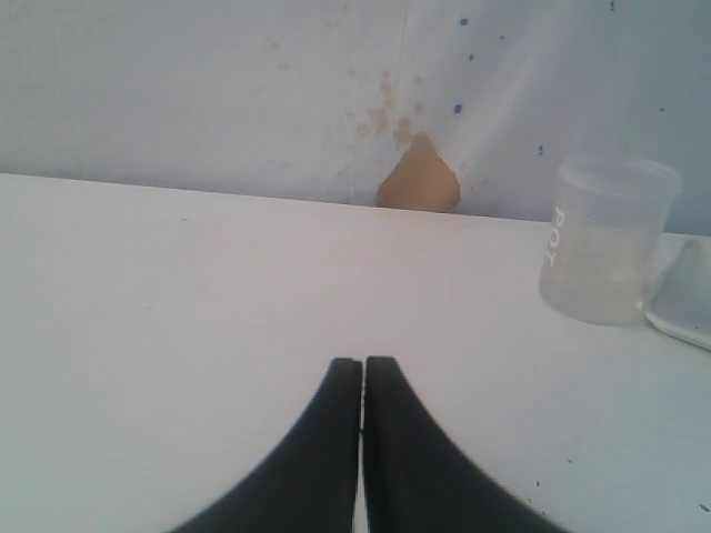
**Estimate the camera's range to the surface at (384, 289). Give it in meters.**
0.556 meters

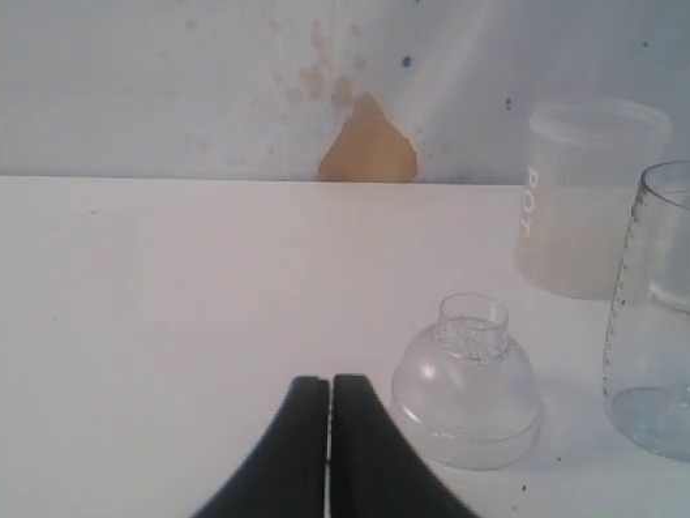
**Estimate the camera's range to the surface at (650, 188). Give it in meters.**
0.348 meters

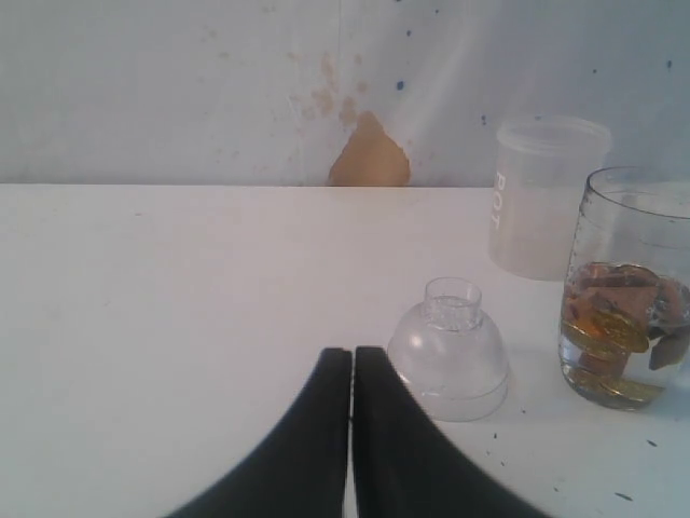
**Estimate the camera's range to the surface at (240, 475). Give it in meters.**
0.069 meters

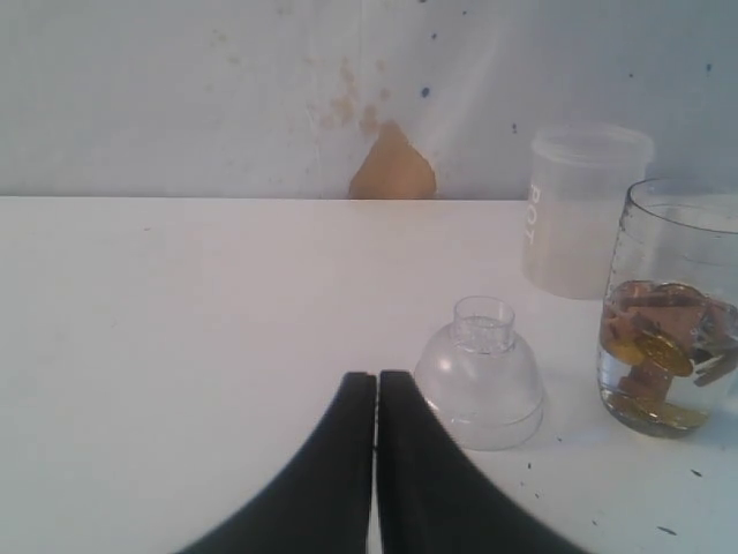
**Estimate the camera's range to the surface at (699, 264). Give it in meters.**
0.328 meters

